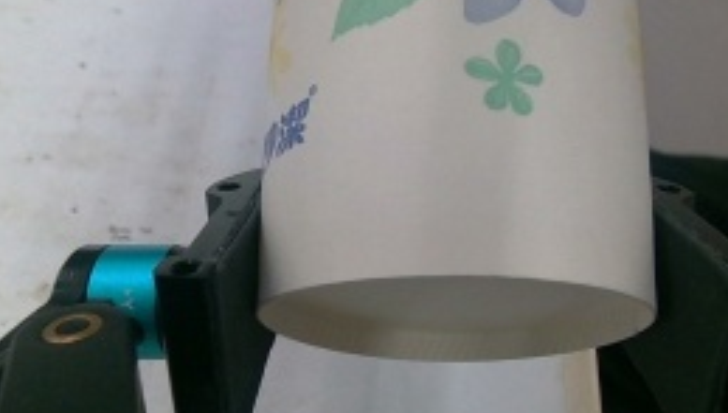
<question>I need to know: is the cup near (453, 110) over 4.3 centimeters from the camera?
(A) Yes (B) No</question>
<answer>(A)</answer>
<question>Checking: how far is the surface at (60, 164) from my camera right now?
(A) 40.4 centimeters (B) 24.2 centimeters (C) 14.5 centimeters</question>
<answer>(B)</answer>
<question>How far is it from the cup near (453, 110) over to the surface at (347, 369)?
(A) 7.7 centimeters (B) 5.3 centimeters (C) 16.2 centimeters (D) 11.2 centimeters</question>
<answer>(C)</answer>
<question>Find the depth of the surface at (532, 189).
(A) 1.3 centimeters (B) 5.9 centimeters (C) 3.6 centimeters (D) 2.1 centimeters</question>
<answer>(B)</answer>
